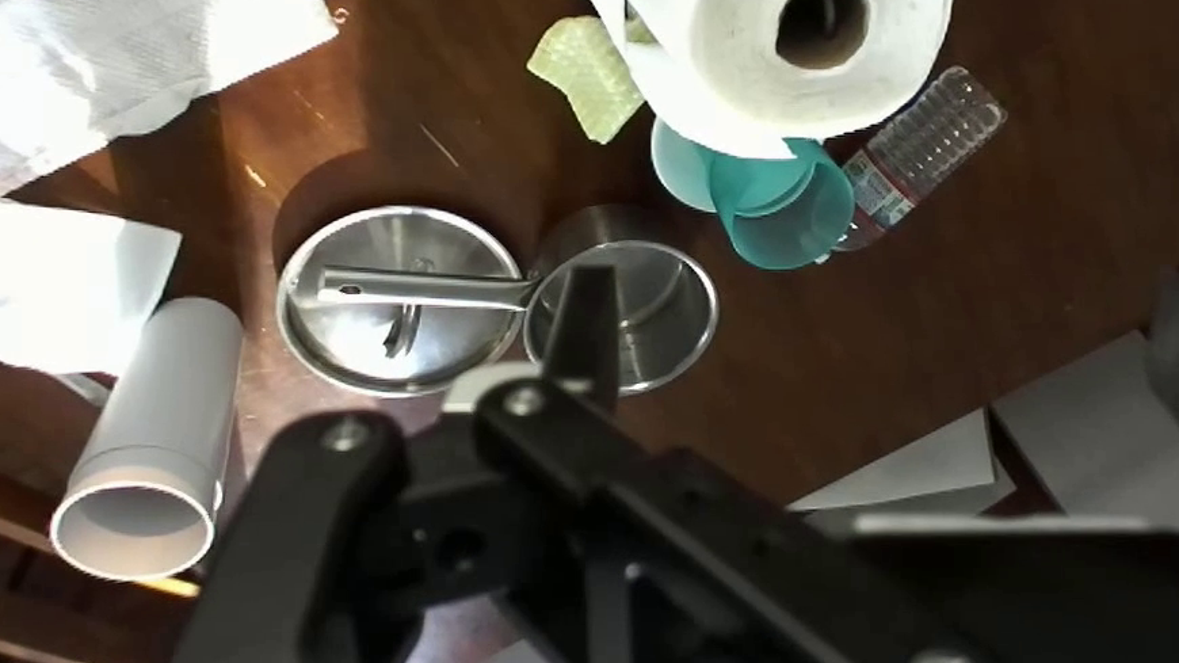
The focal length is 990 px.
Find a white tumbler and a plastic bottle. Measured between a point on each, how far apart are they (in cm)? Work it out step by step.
White tumbler: at (130, 525), depth ≈ 64.9 cm
Plastic bottle: at (938, 132), depth ≈ 79.7 cm
Offset across the image ≈ 62.1 cm
Depth offset = 79.7 - 64.9 = 14.8 cm
Straight-line distance = √(offset across the image² + depth offset²) = √(62.1² + 14.8²) = 63.8 cm
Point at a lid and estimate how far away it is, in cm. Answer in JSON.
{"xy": [384, 349], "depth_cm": 80.0}
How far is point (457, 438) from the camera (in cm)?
11.6
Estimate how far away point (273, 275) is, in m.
0.76
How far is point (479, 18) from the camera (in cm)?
69.3
